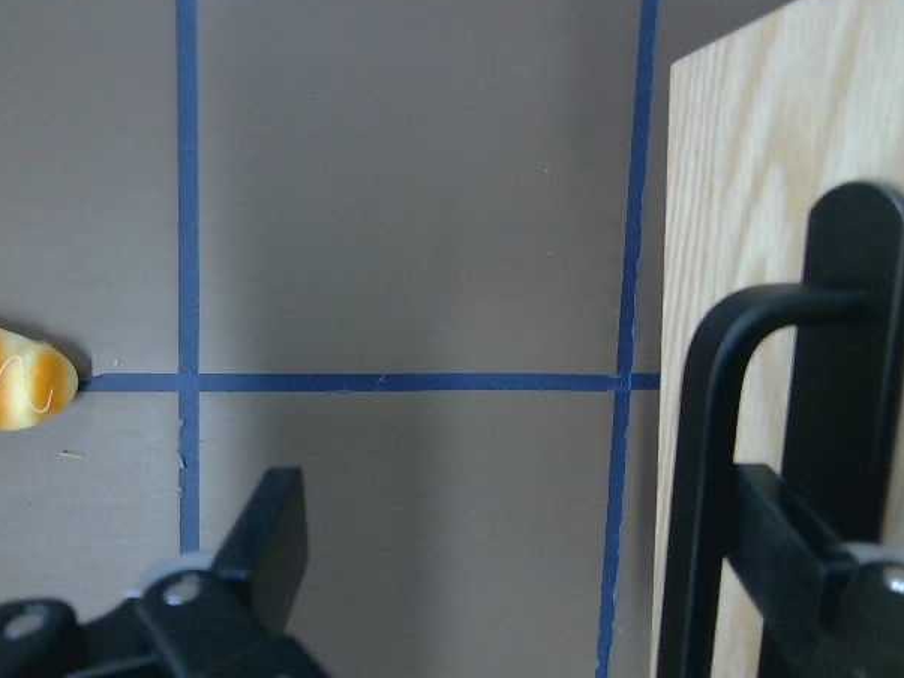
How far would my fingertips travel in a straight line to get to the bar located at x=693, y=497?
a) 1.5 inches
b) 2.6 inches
a
